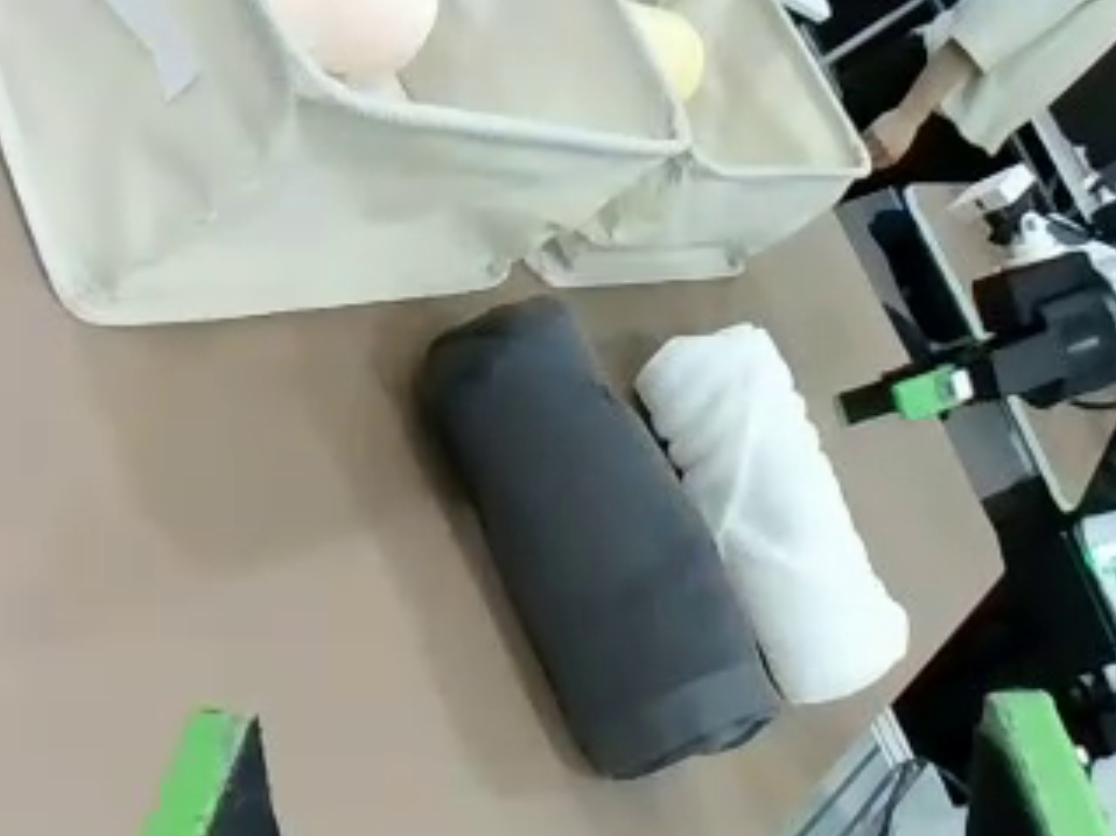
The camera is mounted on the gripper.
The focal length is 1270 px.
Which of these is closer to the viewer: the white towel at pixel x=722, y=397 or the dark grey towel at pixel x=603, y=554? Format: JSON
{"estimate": "dark grey towel"}
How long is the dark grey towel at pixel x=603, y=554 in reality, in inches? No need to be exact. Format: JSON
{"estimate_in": 8}
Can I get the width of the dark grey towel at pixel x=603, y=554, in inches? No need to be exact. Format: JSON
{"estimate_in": 3}
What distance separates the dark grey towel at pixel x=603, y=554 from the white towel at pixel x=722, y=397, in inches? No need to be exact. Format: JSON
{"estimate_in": 7}
